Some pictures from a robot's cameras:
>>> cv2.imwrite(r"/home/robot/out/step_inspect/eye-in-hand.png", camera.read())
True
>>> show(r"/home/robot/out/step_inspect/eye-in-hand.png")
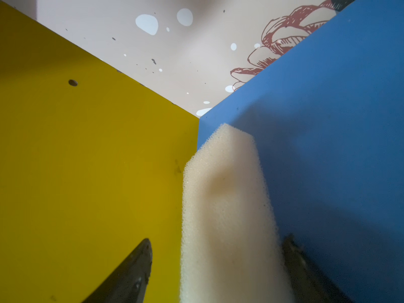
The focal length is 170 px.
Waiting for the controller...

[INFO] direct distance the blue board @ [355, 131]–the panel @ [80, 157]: 181 millimetres.
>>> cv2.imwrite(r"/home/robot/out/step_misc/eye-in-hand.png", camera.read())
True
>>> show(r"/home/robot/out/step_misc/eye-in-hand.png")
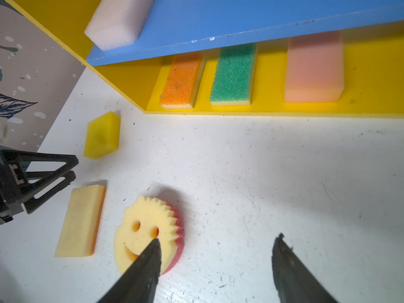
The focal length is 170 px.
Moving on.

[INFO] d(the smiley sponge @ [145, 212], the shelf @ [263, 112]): 233 millimetres.
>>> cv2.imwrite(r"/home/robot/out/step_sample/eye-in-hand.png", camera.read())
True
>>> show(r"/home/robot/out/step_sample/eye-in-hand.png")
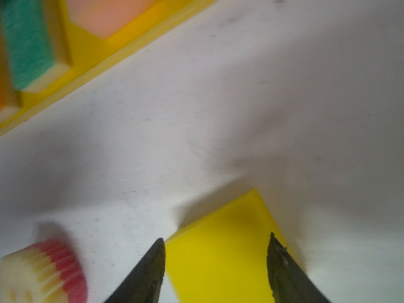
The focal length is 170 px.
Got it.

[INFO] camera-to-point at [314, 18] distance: 106 millimetres.
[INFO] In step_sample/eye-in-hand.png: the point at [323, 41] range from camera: 105 millimetres.
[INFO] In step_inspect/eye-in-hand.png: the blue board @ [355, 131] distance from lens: 84 millimetres.
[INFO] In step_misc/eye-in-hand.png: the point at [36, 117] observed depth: 576 millimetres.
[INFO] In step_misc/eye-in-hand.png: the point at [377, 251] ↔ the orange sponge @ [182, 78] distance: 368 millimetres.
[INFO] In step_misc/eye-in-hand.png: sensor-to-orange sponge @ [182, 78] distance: 337 millimetres.
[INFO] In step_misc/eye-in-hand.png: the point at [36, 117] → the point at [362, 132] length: 817 millimetres.
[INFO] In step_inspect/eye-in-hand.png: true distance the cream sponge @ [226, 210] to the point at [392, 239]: 75 millimetres.
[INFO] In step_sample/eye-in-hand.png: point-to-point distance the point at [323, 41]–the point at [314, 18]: 16 millimetres.
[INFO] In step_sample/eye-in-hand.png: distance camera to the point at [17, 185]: 281 millimetres.
